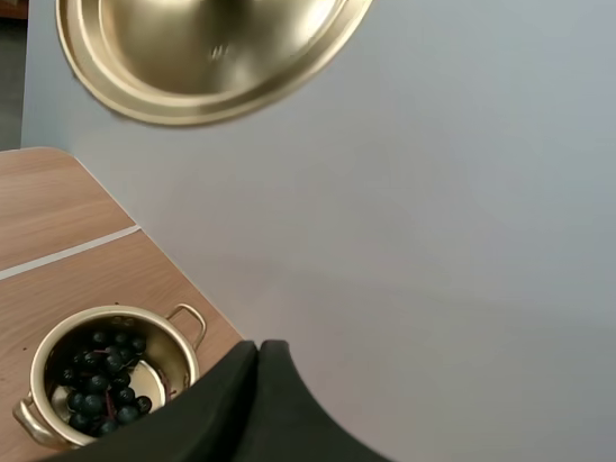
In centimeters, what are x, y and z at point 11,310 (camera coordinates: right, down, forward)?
(-35.2, 9.5, 51.4)

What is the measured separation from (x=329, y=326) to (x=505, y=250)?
236 mm

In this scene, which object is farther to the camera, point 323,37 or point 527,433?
point 527,433

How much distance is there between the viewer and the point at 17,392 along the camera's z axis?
454mm

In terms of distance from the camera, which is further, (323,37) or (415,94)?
(415,94)

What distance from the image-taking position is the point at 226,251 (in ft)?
1.99

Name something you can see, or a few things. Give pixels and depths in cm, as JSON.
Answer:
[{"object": "pot", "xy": [108, 380], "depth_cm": 46.5}]

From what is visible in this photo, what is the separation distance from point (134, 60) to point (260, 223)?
0.35 metres

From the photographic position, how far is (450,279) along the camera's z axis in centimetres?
43.4

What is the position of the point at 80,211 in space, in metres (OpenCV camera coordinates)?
(-0.352, -0.030, 0.673)

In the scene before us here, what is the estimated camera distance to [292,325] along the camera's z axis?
578mm

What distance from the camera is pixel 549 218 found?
0.37 meters

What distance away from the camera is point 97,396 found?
1.471 feet

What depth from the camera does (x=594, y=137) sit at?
0.33m

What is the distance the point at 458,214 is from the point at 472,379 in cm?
18.1

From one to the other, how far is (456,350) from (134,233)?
508 mm

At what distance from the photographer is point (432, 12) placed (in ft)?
1.22

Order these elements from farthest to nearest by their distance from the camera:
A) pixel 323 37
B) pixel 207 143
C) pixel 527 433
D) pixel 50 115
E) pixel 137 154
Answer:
pixel 50 115
pixel 137 154
pixel 207 143
pixel 527 433
pixel 323 37
